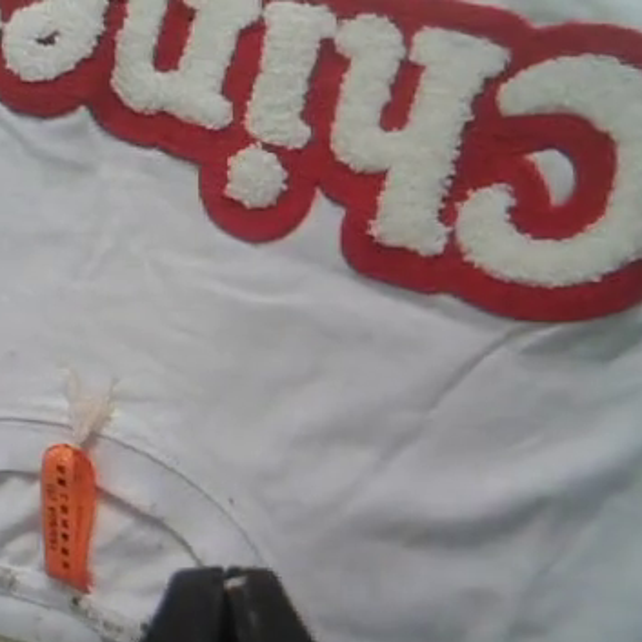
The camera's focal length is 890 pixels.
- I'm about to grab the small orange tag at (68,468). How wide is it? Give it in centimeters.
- approx. 1.7 cm
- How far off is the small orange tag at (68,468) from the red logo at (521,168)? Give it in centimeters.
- approx. 17.0 cm
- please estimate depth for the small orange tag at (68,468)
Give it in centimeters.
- approx. 29.7 cm
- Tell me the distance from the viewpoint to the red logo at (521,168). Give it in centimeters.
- approx. 26.9 cm
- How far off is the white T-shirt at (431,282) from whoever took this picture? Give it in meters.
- approx. 0.277 m
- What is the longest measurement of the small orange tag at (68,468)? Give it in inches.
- approx. 1.9 in
